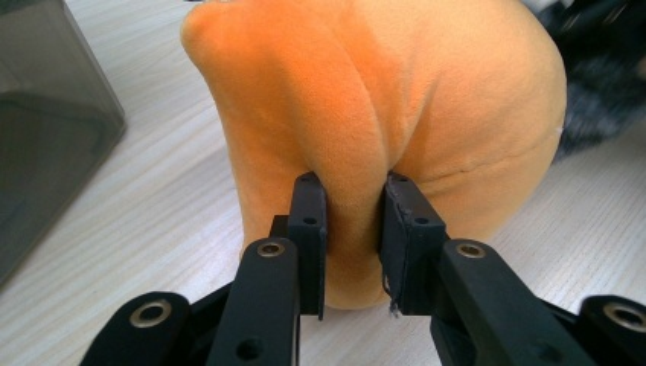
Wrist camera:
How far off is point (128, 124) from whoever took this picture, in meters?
about 0.217 meters

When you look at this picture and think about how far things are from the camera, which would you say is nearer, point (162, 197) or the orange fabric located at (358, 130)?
the orange fabric located at (358, 130)

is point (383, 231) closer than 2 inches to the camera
no

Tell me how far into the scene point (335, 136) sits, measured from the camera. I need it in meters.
about 0.082 meters

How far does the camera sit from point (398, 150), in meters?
about 0.089 meters

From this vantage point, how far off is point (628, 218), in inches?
about 6.7 inches

